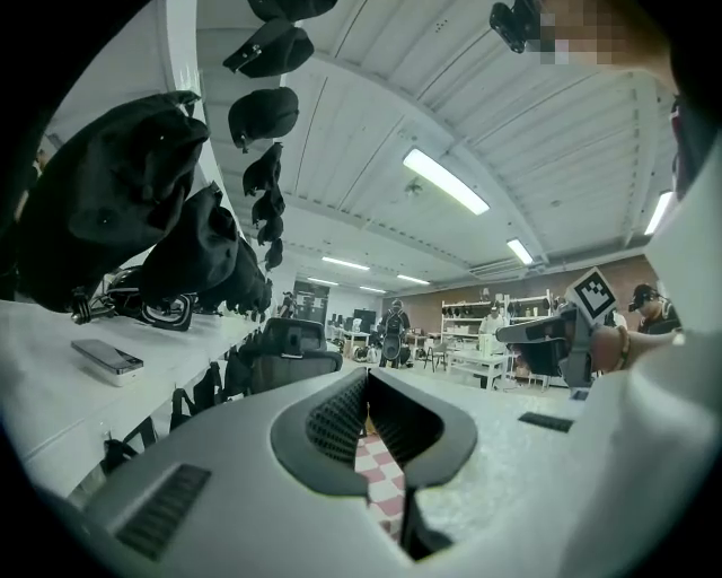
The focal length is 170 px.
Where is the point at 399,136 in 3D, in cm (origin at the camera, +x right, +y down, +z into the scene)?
(35.2, -145.5, 132.1)

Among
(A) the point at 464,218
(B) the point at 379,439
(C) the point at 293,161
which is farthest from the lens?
(A) the point at 464,218

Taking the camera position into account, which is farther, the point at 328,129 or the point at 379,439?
the point at 328,129

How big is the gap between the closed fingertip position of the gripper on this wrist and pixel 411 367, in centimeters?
472.4

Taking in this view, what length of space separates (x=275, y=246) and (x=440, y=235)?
288.4 cm

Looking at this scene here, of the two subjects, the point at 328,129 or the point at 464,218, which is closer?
the point at 328,129

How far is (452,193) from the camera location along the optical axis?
1.520 m

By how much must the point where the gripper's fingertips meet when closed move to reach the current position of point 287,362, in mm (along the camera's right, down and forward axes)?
(-370, 314, 616)

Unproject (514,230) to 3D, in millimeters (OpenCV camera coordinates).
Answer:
(2693, -975, 2363)

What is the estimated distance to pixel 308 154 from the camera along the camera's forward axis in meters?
1.617

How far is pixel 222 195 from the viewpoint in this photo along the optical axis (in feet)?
0.940

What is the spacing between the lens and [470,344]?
3.875m

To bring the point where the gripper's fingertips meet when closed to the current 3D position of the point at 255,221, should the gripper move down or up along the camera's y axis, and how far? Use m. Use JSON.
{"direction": "up", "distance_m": 0.355}

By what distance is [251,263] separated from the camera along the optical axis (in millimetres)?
452

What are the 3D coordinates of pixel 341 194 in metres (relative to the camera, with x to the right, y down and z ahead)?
(-0.328, -1.331, 2.308)

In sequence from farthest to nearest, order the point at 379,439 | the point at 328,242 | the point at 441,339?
the point at 441,339 → the point at 328,242 → the point at 379,439

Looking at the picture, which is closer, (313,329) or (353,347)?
(313,329)

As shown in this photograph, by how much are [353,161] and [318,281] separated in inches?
140.93

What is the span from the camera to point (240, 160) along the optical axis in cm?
60.2

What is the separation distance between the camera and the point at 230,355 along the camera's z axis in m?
0.584

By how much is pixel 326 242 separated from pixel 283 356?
11.647 feet

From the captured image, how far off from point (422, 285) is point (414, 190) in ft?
13.422

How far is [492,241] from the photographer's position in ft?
9.392

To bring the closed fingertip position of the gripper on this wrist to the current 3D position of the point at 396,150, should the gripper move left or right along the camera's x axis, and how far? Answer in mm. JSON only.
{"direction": "right", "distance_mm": 337}

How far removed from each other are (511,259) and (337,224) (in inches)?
157.65

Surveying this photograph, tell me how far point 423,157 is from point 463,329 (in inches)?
173.53

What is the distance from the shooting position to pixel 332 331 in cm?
499.5
